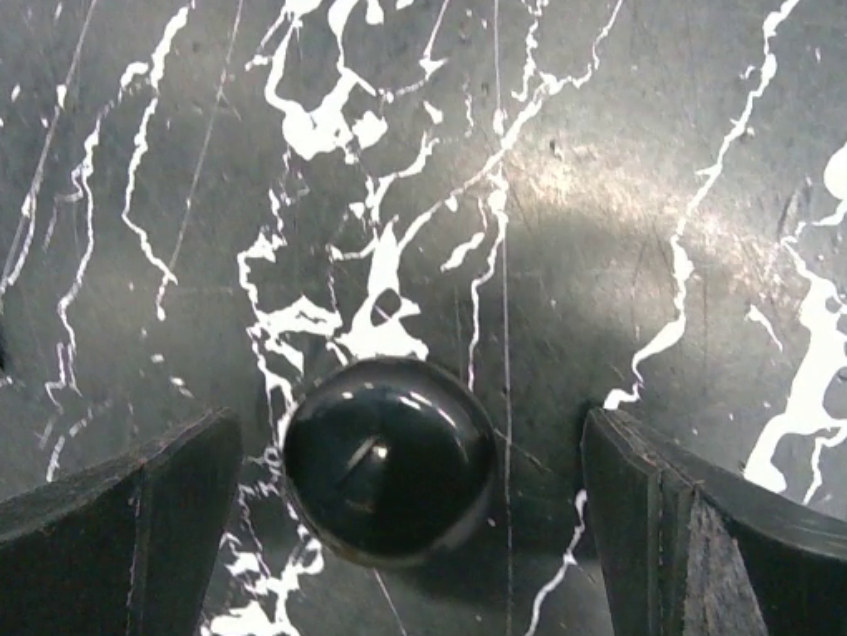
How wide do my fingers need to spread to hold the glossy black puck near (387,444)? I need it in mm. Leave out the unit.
47
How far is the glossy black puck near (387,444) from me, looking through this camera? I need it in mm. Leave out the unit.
139
